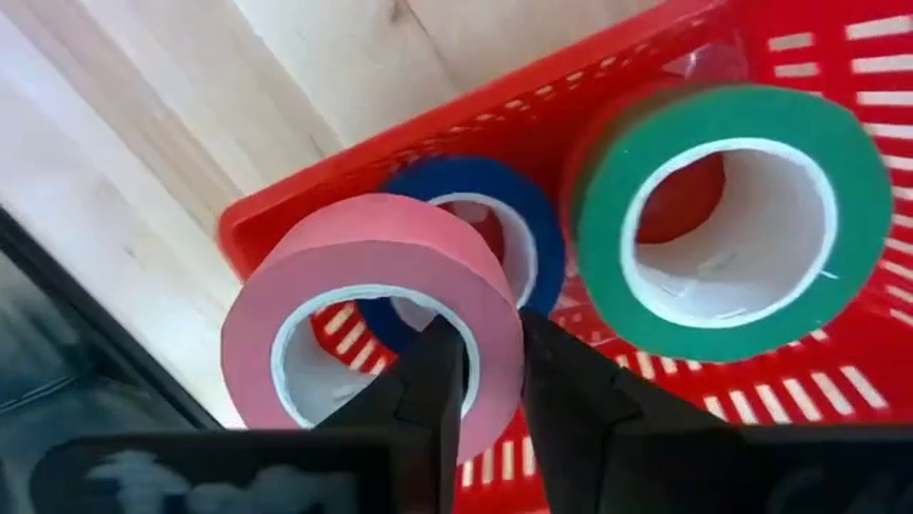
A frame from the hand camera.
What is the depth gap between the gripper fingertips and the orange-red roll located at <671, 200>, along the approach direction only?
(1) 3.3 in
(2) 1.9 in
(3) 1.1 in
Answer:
2
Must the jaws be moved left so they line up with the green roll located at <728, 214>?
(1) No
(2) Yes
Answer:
1
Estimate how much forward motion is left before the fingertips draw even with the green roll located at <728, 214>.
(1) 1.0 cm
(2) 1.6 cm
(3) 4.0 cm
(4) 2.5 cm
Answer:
3
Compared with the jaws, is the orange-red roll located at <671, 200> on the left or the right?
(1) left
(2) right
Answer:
2
